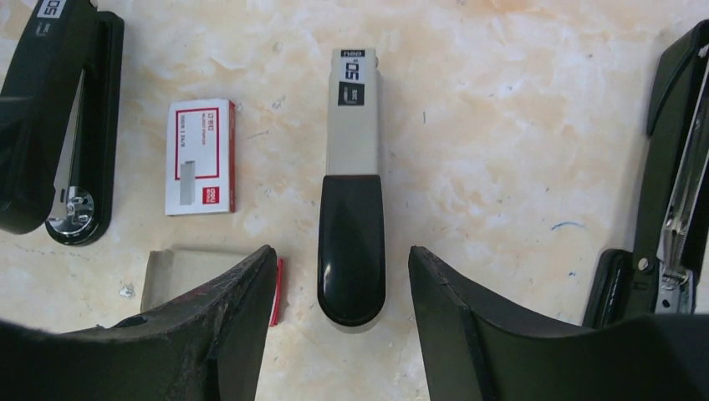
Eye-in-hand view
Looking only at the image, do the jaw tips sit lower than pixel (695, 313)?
no
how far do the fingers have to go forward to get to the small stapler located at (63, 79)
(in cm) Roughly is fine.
approx. 10 cm
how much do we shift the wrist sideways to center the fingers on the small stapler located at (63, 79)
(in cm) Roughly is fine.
left: 16 cm
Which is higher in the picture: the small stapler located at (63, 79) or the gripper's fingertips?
the small stapler located at (63, 79)
